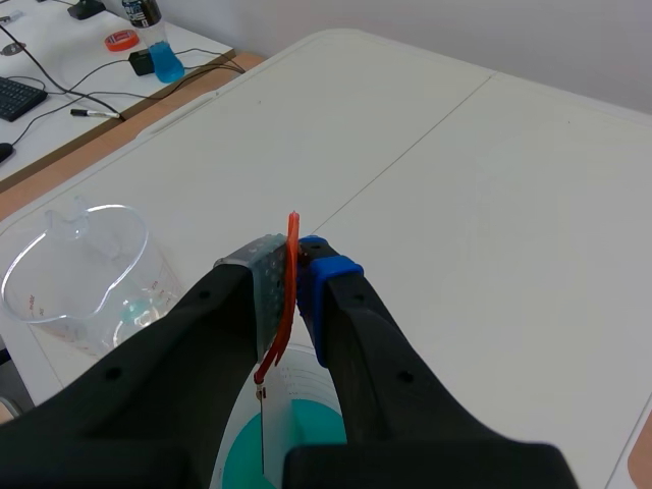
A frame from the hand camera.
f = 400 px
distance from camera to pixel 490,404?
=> Approximately 24.9 centimeters
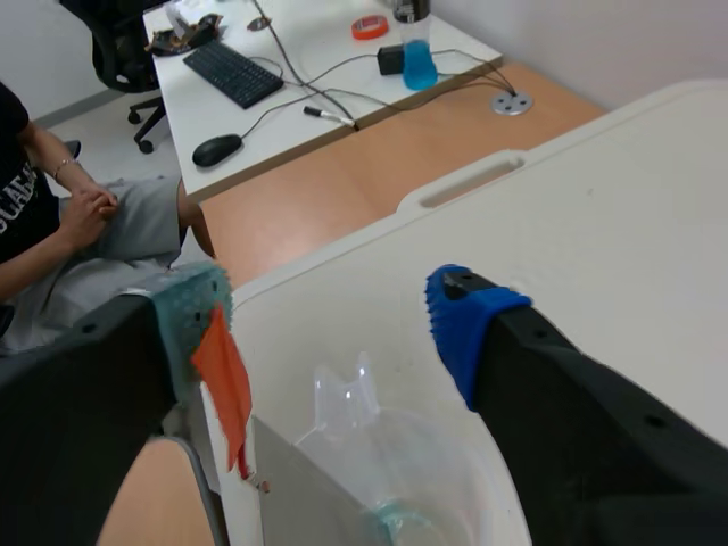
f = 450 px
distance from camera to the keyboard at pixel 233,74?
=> Approximately 107.0 centimeters
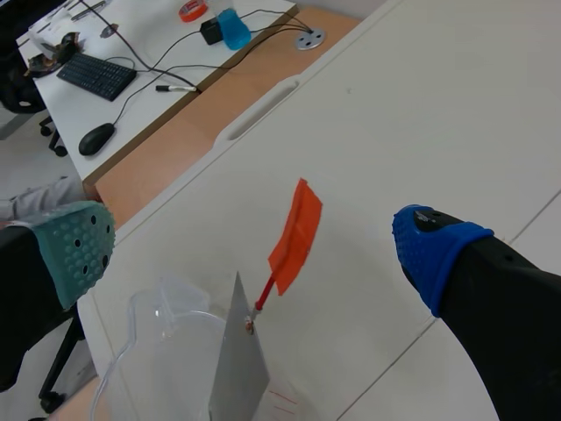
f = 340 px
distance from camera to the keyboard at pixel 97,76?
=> Approximately 101.7 centimeters
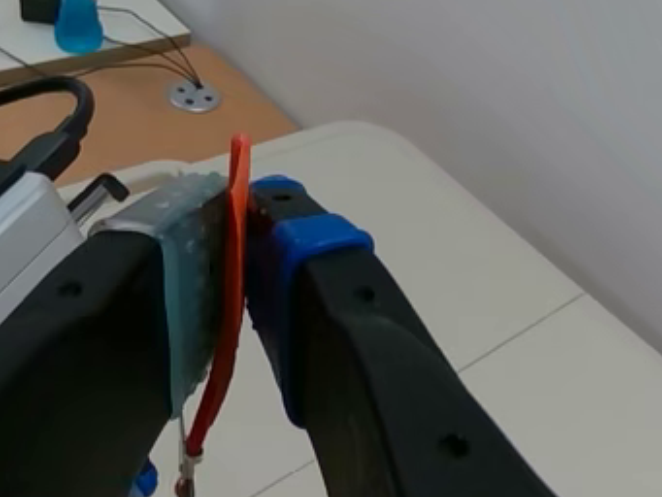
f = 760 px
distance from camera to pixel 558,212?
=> Approximately 78.4 centimeters
